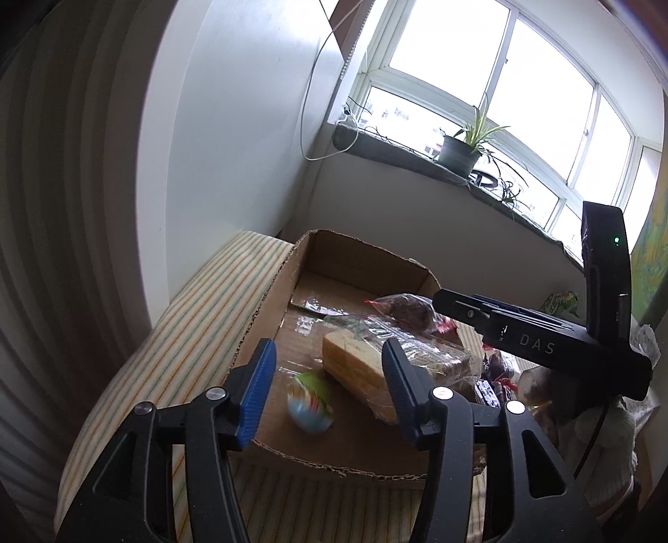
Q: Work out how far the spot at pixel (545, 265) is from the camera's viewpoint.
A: 75.0 centimetres
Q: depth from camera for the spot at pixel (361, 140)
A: 66.4 centimetres
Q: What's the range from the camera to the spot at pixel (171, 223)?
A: 19.0 centimetres
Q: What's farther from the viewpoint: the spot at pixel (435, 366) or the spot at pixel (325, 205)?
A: The spot at pixel (325, 205)
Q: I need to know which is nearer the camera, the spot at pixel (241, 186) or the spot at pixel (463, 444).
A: The spot at pixel (463, 444)
